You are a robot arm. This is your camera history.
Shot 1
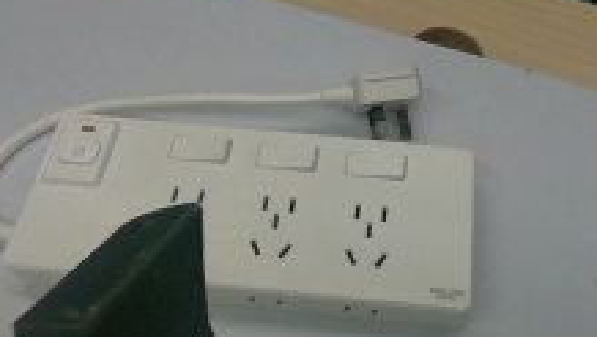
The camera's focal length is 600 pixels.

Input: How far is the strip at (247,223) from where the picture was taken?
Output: Maybe 28.4 cm.
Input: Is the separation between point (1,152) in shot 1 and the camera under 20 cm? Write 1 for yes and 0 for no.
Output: 0
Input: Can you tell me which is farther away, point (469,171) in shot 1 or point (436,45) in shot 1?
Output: That's point (436,45) in shot 1.
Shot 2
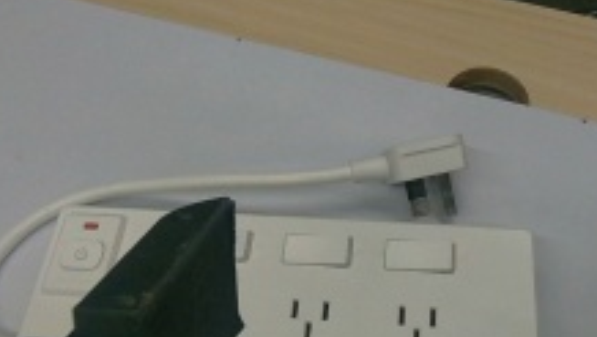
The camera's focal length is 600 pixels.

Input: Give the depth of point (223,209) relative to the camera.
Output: Approximately 9.3 cm.
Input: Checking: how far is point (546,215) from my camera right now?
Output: 27.5 cm from the camera.
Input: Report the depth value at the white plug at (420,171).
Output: Looks like 26.2 cm.
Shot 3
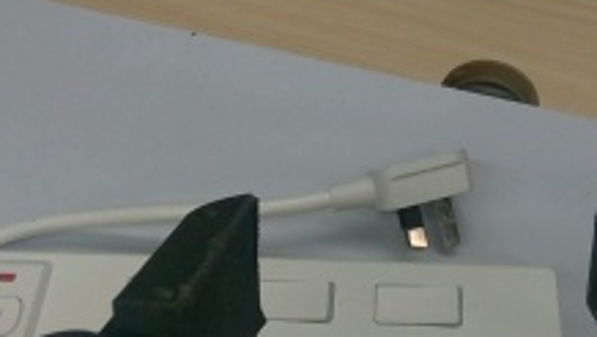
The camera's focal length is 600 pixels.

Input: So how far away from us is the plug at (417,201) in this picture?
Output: Maybe 21.1 cm.
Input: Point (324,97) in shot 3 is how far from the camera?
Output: Maybe 27.8 cm.
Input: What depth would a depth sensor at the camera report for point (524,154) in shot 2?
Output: 29.3 cm.
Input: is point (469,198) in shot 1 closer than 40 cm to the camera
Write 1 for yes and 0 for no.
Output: 1
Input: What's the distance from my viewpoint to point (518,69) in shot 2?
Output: Roughly 34.9 cm from the viewpoint.
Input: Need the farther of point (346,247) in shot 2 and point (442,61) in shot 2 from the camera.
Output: Point (442,61) in shot 2 is further away.
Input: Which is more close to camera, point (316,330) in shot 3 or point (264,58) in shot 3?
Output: It's point (316,330) in shot 3.
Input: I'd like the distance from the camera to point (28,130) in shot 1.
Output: Depth: 34.9 cm.
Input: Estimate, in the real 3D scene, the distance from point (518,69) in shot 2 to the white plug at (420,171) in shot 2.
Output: Roughly 13.2 cm in a straight line.
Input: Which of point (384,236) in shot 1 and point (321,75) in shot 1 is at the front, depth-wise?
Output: Point (384,236) in shot 1 is nearer the lens.
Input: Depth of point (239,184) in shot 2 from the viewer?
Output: That's 28.4 cm.
